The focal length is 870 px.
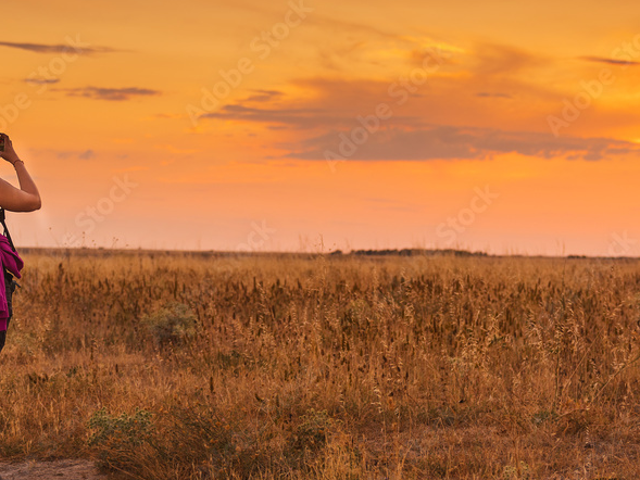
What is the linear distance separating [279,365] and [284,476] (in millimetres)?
2993

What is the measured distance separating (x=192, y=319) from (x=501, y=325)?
4.43 meters

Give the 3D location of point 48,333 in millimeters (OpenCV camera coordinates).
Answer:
(-3993, 1384, 12755)

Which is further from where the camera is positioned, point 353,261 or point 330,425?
point 353,261

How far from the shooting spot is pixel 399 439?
723 cm

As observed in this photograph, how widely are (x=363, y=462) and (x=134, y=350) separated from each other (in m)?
6.83

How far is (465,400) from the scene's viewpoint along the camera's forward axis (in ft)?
25.7

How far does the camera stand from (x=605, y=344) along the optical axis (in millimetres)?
9244

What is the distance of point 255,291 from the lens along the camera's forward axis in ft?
43.1

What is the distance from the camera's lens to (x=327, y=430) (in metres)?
6.78

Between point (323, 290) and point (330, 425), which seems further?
point (323, 290)

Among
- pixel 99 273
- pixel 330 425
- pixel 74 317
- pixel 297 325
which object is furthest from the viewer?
pixel 99 273

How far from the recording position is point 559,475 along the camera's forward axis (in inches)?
246

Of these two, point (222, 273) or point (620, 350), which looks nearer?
point (620, 350)

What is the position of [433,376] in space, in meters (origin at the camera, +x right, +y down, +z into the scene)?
(1.14, 1.37, 8.74)

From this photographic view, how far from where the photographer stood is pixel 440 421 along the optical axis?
7712 mm

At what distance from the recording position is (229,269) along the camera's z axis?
846 inches

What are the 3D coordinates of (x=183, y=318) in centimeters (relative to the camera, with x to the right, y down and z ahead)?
(-192, 111, 1221)

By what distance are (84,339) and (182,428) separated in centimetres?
591

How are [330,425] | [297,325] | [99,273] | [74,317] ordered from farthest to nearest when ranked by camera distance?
[99,273], [74,317], [297,325], [330,425]

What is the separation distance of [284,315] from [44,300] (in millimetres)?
5621

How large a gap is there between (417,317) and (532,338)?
6.22 ft

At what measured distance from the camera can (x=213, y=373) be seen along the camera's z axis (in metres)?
9.44
